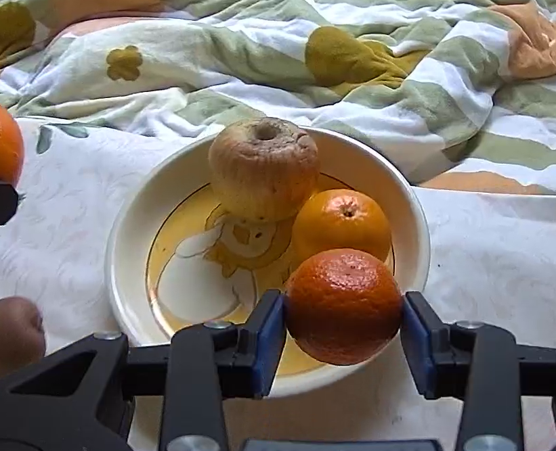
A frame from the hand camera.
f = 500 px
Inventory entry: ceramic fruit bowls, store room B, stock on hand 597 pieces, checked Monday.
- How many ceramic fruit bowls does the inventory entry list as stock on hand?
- 597 pieces
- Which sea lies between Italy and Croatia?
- The Adriatic Sea lies between Italy and Croatia.
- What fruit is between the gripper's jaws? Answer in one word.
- Orange
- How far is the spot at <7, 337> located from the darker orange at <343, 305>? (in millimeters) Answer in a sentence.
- In the real scene, the spot at <7, 337> and the darker orange at <343, 305> are separated by 235 millimeters, point to point.
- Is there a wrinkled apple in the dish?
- Yes, there is.
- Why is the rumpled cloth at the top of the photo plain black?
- It isn't; it's patterned and mostly white and green.
